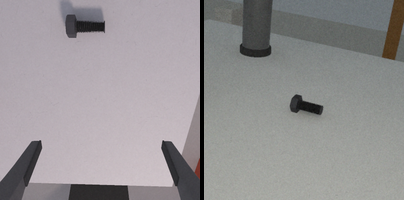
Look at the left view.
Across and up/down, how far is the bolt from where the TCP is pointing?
Roughly 0.033 m to the left and 0.024 m up.
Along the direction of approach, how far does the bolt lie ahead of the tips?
Estimated 0.260 m.
